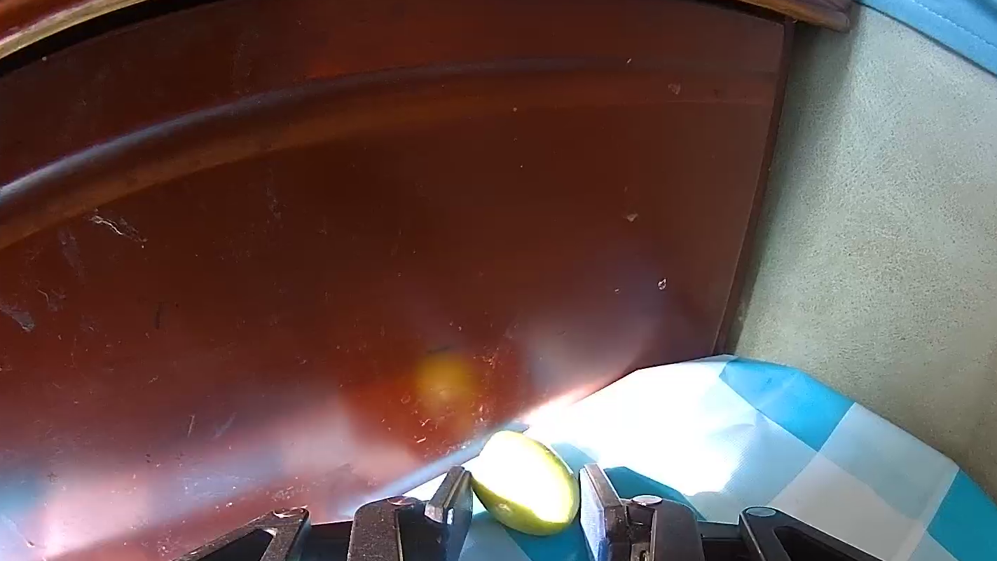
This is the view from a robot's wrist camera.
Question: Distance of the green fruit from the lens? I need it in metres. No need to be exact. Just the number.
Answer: 0.14

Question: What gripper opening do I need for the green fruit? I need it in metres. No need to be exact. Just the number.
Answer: 0.03

